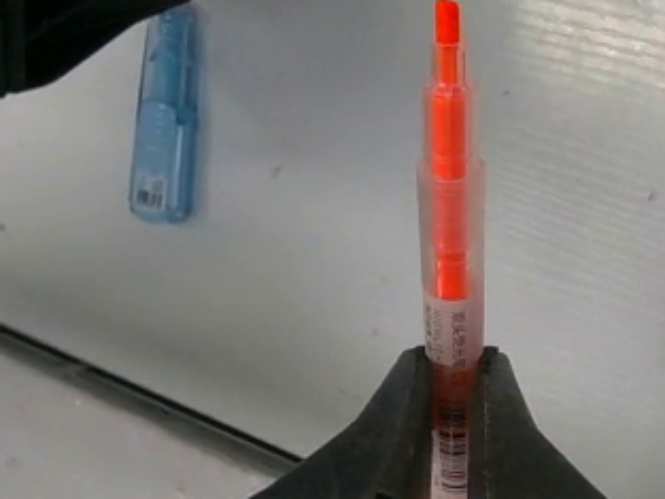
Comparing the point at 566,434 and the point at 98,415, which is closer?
the point at 566,434

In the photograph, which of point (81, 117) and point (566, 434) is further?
point (81, 117)

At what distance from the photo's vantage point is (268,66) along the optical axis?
32.9cm

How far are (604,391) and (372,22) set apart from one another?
0.153m

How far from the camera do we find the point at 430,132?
0.120 metres

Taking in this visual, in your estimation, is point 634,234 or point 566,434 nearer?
point 634,234

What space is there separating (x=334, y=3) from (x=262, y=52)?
0.121 feet

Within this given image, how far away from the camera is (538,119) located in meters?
0.271

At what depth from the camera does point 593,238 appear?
0.265 metres

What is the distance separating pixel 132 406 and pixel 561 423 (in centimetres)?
19.9

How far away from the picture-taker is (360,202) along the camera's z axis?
0.313 meters

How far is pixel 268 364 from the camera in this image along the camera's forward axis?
1.135 feet

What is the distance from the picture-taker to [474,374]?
0.433 feet

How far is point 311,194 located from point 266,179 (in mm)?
21

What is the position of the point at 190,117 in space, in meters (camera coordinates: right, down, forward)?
(-0.055, -0.052, 0.347)

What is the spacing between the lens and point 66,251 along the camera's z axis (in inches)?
15.86

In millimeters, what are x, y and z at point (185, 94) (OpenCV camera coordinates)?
(-56, -61, 346)

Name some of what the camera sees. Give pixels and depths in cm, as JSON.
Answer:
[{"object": "orange pen", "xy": [453, 166], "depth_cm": 12.1}, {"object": "blue stick", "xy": [164, 111], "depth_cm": 34.5}]
